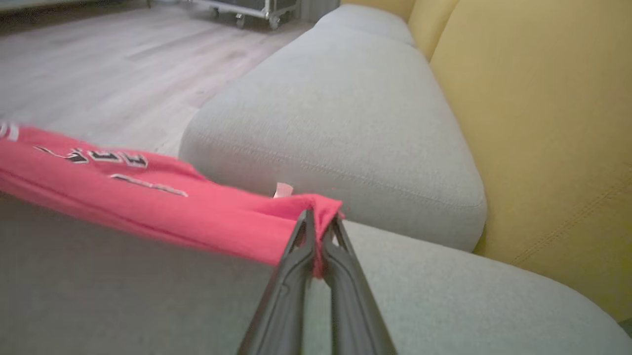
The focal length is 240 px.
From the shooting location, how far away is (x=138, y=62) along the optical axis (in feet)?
4.26

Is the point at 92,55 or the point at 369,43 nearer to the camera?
the point at 369,43

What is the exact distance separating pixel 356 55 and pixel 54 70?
1450mm

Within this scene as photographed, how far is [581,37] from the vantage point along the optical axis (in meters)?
0.34

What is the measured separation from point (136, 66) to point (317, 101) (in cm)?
133.8

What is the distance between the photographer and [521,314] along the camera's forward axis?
22.3cm

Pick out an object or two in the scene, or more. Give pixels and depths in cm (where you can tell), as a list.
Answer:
- grey sofa seat (345, 124): 43.1 cm
- garment (147, 207)
- yellow backrest (533, 124): 39.6 cm

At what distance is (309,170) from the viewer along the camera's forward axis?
381 mm

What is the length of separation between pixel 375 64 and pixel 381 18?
124.2cm

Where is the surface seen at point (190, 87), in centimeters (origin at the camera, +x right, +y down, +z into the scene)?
(-62.3, -54.4, 119.0)

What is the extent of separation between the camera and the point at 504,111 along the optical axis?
0.48 metres

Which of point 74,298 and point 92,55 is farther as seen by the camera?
point 92,55

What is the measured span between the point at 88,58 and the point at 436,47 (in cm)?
179.2

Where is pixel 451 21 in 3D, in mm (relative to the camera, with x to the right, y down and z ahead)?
(571, -741, 997)

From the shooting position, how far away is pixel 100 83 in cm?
108.0

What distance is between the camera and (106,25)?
165.3 cm

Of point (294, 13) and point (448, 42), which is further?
point (294, 13)

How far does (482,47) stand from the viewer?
657 mm
